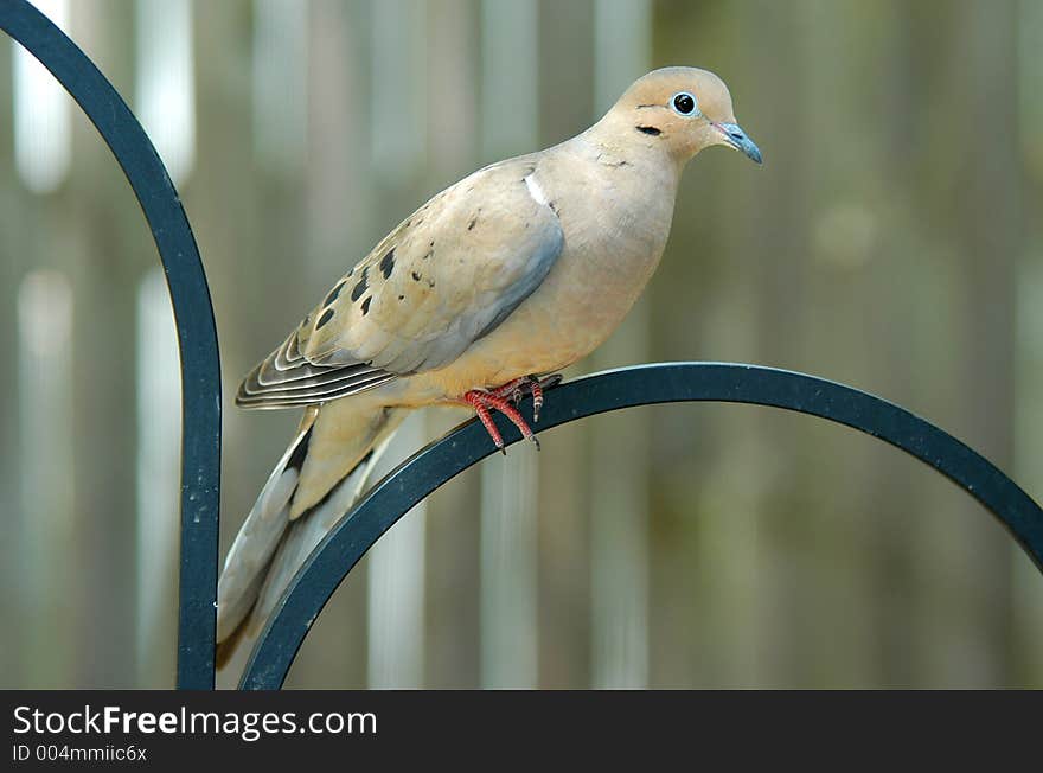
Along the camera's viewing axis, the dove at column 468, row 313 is 67 cm out.
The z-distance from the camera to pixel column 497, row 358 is 67 cm.
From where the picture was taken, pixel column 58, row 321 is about 89 cm away.
